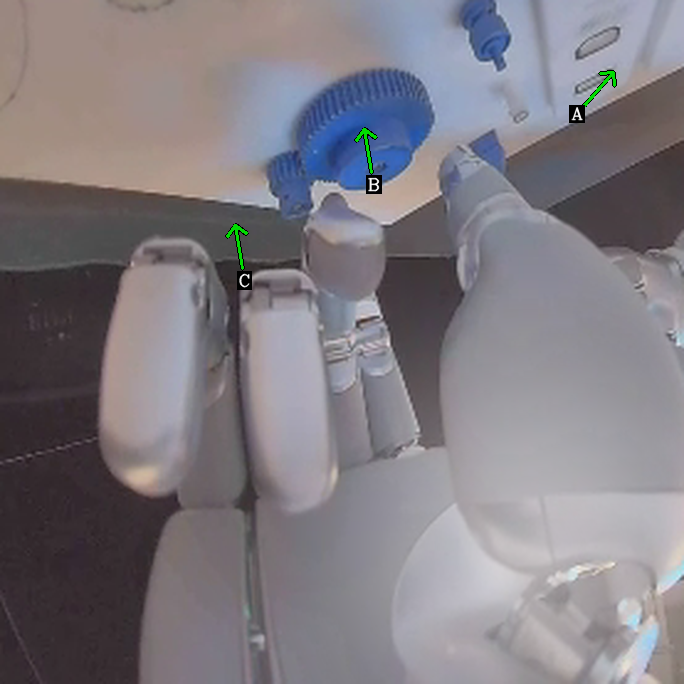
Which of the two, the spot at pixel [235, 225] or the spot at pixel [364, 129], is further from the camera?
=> the spot at pixel [235, 225]
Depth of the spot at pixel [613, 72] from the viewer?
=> The spot at pixel [613, 72] sits about 11.3 cm away.
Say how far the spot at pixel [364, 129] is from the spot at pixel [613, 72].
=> Roughly 14.7 cm.
